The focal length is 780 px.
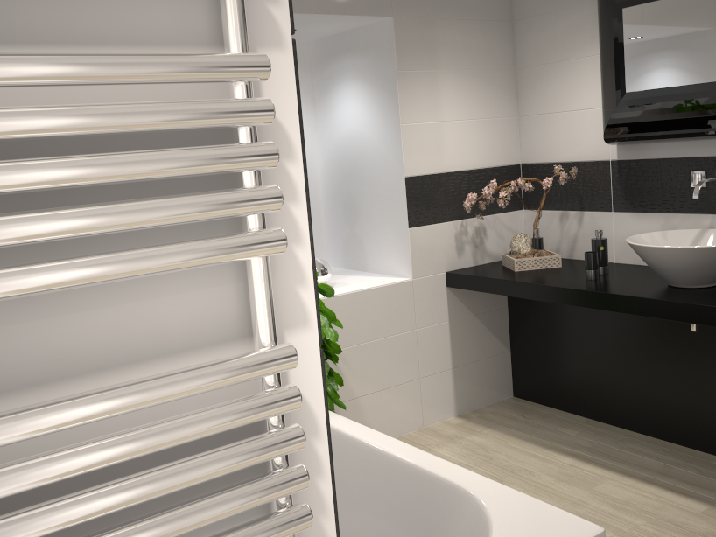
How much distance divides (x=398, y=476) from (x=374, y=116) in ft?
8.09

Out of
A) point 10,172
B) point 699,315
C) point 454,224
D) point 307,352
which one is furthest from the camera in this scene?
point 454,224

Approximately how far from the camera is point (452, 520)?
2097 mm

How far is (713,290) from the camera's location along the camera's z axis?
3344 mm

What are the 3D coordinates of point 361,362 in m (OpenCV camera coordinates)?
(0.02, 0.49, 4.08)

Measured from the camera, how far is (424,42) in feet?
13.6

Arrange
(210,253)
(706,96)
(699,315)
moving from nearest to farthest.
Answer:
(210,253) < (699,315) < (706,96)

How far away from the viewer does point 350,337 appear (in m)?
4.03

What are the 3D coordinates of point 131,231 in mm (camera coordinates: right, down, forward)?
(-175, -29, 601)

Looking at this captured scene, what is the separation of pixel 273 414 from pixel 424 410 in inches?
150

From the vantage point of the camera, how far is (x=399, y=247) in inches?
169

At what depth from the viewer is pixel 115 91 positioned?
584mm

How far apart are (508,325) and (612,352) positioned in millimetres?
742

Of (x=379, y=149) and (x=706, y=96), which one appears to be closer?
(x=706, y=96)

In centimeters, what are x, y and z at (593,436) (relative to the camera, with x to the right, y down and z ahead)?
(122, 87, 405)

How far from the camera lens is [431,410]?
14.4ft

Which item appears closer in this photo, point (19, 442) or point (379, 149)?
point (19, 442)

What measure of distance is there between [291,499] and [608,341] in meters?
3.70

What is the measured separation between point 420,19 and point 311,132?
1.03m

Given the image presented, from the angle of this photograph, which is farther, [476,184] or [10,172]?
[476,184]

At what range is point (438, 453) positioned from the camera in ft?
13.1

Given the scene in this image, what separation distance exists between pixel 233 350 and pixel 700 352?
3488 mm

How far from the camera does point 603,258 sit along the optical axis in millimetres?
3884
